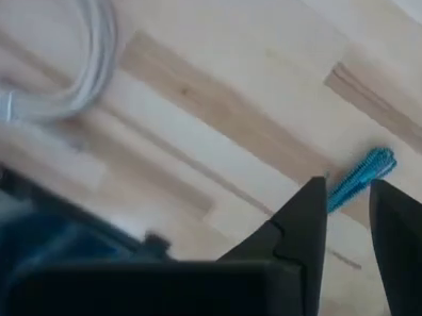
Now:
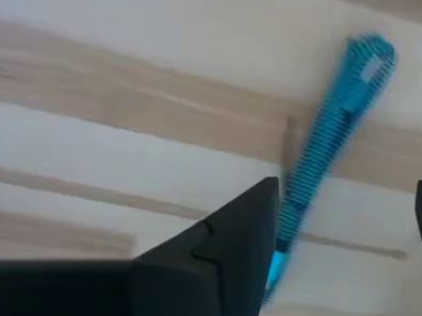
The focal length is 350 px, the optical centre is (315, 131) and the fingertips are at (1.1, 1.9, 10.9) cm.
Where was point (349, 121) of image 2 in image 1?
[359, 187]
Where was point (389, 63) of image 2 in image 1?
[391, 167]
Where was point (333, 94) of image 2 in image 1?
[355, 169]
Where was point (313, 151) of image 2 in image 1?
[336, 195]
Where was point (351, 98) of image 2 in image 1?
[364, 176]
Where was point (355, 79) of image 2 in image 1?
[370, 166]
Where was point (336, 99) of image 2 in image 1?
[357, 174]
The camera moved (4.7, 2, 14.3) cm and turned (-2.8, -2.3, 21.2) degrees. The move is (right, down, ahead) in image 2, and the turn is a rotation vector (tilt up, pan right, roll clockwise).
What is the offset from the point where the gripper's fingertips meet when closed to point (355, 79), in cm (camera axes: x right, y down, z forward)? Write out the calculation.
Same point in image 1: (370, 166)
Lens distortion: small
Without the rotation = (370, 166) rotated by (2.8, 2.3, -21.2) degrees = (390, 124)
Disparity in y = 124 - 79 = 45 px
Pixels from centre = 124 - 131 = -7 px
Depth = (focal length · move down - pixels from centre · move ahead) / disparity = (350 · 2 - (-7) · 14.3) / 45 = (700 - (-100.1)) / 45 = 800.1 / 45 = 17.8 cm
Right of the camera = (x - centre x) · depth / focal length = (355 - 315) · 17.8 / 350 = 2.0 cm
Down from the camera = (y - centre y) · depth / focal length = (79 - 131) · 17.8 / 350 = -2.6 cm
From the fingertips = (right, down, depth) - fingertips = (2.0, -2.6, 17.8) - (1.1, 1.9, 10.9) = (0.9, -4.5, 6.9) cm
If I closed now, would that point be between the fingertips? no
